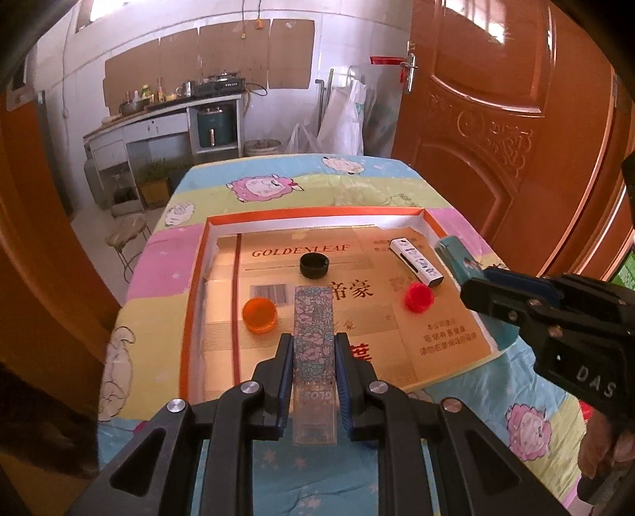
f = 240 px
Along the camera's viewing axis, the kitchen counter @ (167, 111) is forty-one inches out.
In this photo, of the white printed box @ (415, 262) and the flat floral-patterned box @ (312, 337), the one closer to the camera is the flat floral-patterned box.
The shallow orange-rimmed cardboard tray @ (318, 215) appears at a camera distance of twelve inches.
The range from the camera to the red cap @ (419, 298) is nine inches.
In this image, the depth of the black cap @ (314, 265) is roughly ten inches.
The spot at pixel (193, 318) has a depth from the camera of eight inches.
